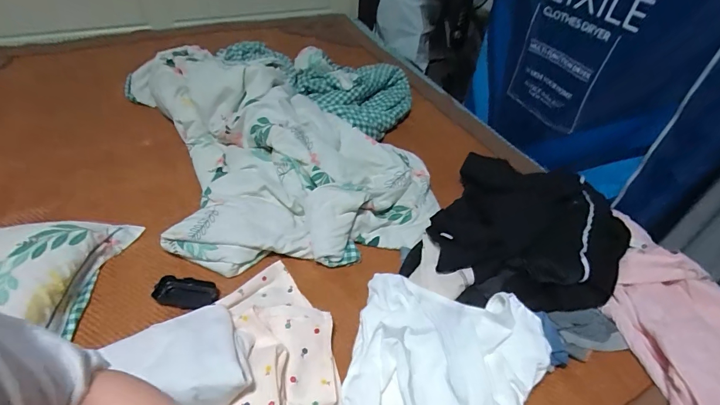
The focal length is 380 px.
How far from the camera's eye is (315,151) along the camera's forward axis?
890 mm

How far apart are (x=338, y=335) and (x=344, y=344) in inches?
0.80

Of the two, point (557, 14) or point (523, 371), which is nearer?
point (523, 371)

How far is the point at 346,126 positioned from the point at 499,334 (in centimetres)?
60.2

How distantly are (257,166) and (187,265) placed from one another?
0.261m

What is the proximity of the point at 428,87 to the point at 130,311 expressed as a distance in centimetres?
108.4

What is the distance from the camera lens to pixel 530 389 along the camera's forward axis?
577 mm

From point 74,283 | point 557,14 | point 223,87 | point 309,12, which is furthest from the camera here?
point 309,12

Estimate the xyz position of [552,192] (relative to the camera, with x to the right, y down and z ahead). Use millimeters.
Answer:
(405, -20, 796)

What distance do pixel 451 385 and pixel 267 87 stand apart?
31.69 inches

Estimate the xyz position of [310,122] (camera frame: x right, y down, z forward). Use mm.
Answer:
(-123, -199, 939)

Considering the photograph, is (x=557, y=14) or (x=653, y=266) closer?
(x=653, y=266)

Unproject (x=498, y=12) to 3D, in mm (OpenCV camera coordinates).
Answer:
(519, -715, 1419)

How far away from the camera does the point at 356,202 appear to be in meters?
0.801

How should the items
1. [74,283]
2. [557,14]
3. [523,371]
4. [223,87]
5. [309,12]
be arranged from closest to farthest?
1. [523,371]
2. [74,283]
3. [223,87]
4. [557,14]
5. [309,12]

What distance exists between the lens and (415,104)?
48.52 inches

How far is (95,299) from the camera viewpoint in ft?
2.271

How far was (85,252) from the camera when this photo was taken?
2.356 ft

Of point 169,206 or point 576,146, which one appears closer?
point 169,206

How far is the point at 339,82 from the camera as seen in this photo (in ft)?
3.958

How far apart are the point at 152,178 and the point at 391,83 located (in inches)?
31.55

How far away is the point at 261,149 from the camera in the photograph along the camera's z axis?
0.928 metres

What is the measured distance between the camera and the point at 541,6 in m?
1.186
